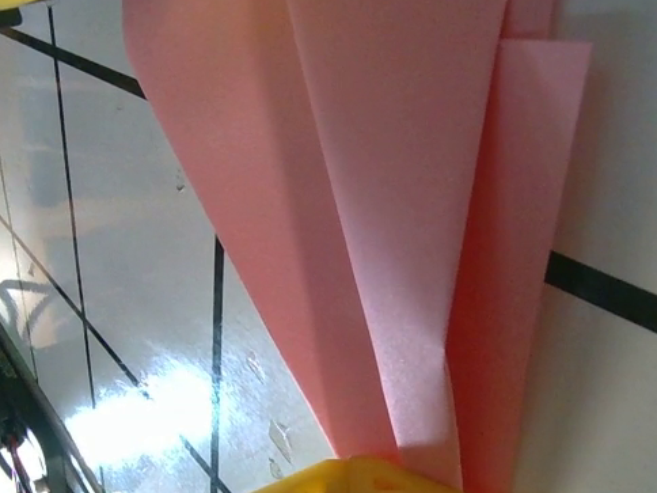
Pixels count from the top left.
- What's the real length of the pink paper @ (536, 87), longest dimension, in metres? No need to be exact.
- 0.06 m
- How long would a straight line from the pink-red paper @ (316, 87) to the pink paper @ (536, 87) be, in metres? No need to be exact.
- 0.03 m
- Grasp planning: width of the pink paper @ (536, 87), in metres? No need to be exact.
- 0.01 m
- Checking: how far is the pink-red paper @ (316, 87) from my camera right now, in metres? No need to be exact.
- 0.08 m
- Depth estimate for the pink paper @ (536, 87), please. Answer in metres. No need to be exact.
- 0.06 m
